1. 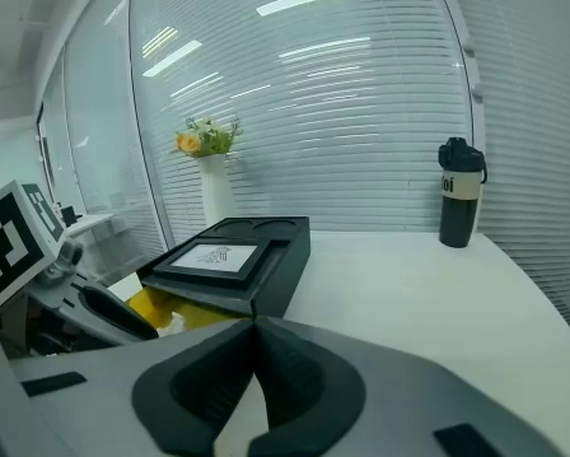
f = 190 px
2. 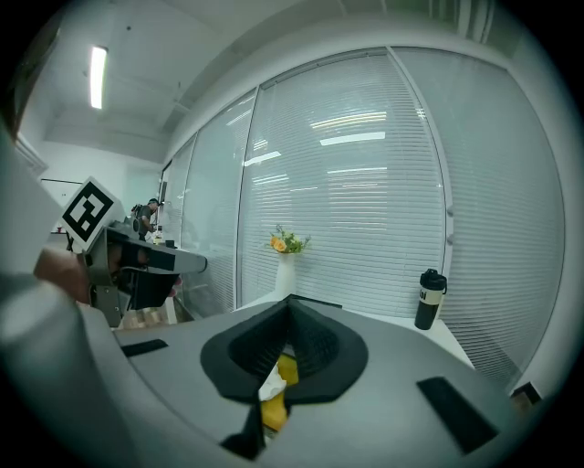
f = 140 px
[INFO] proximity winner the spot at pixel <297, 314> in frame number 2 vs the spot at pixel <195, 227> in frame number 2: the spot at pixel <297, 314> in frame number 2
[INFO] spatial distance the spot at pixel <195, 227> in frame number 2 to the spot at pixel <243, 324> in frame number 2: 147cm
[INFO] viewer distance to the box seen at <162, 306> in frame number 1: 26cm
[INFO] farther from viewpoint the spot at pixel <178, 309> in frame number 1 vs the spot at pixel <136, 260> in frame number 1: the spot at pixel <136, 260> in frame number 1
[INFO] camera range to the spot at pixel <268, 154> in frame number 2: 79cm
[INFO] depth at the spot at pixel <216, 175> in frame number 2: 105cm
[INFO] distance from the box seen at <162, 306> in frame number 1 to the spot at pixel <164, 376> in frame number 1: 28cm
